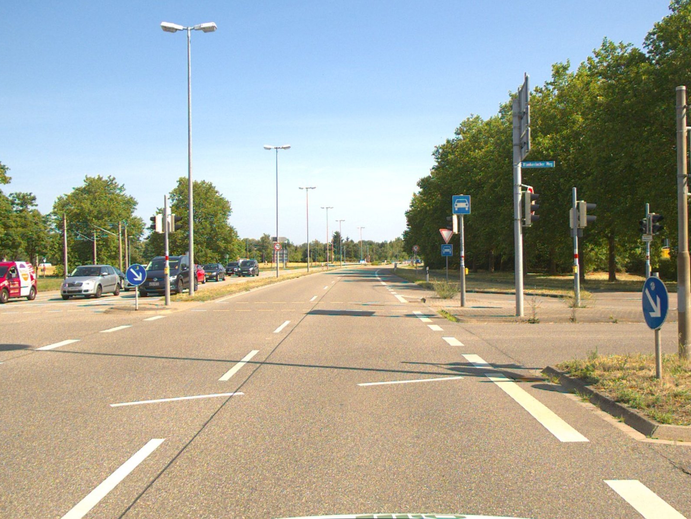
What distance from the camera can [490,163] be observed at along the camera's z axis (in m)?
51.5

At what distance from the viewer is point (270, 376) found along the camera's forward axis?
9295 millimetres

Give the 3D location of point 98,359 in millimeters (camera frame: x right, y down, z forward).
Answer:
(-3856, 1489, 11091)

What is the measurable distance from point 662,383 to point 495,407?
6.51 feet

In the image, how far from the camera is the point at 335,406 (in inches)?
290

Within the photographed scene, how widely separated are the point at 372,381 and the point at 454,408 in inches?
73.1

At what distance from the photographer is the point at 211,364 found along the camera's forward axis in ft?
34.0

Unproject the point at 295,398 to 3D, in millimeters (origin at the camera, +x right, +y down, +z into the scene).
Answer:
(-558, 1470, 7798)

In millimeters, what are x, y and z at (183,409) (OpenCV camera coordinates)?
(-1662, 1471, 7268)

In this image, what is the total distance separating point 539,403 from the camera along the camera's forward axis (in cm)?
742

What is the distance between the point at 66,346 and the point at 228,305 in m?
12.1

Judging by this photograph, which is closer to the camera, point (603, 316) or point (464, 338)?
point (464, 338)

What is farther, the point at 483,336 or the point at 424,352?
the point at 483,336

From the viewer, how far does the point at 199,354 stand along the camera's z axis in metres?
11.5

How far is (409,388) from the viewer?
842 cm

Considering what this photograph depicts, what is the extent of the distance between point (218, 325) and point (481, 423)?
36.1ft

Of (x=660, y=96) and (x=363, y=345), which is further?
(x=660, y=96)

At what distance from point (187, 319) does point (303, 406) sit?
38.2 feet

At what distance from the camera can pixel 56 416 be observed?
7.06 meters

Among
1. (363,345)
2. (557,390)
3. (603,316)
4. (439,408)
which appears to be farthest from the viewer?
(603,316)

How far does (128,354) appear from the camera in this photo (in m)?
11.7

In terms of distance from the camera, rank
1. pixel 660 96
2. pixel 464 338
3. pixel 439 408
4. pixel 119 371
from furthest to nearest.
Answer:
1. pixel 660 96
2. pixel 464 338
3. pixel 119 371
4. pixel 439 408

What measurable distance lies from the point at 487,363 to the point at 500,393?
233cm
